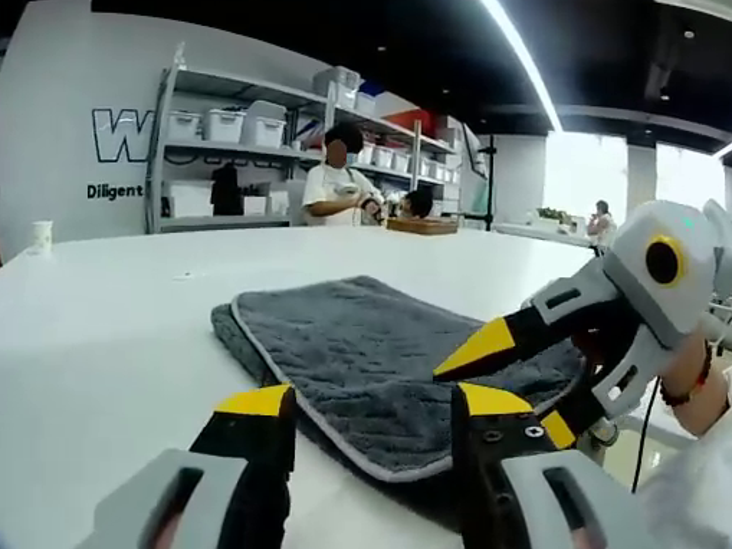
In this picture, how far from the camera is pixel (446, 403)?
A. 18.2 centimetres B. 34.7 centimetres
A. 18.2 centimetres
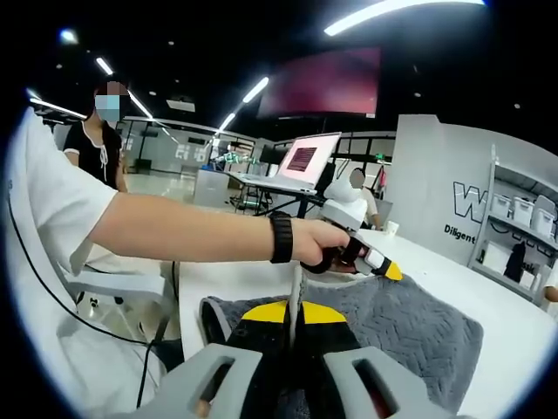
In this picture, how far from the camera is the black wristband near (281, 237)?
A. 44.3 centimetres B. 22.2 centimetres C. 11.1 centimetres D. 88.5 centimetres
B. 22.2 centimetres
